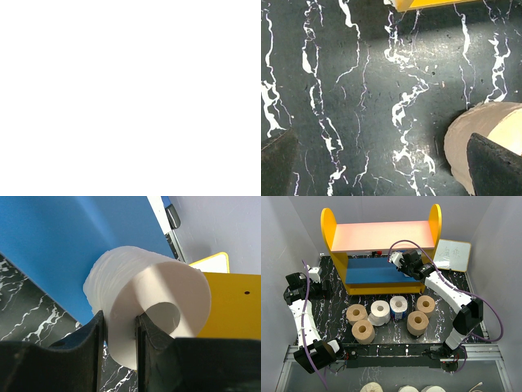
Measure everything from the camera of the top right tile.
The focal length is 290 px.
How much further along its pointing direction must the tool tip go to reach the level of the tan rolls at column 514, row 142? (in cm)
5.9 cm.
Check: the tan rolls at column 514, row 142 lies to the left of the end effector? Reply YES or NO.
NO.
